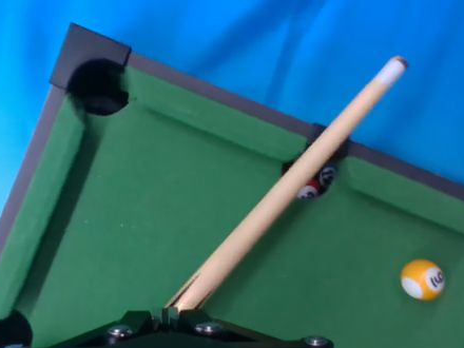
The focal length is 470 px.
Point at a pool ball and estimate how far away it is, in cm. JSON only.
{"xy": [422, 277], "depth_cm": 30.1}
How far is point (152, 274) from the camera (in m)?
0.32
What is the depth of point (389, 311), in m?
0.33
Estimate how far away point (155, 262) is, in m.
0.32
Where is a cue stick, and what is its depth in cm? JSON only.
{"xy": [197, 289], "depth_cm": 28.7}
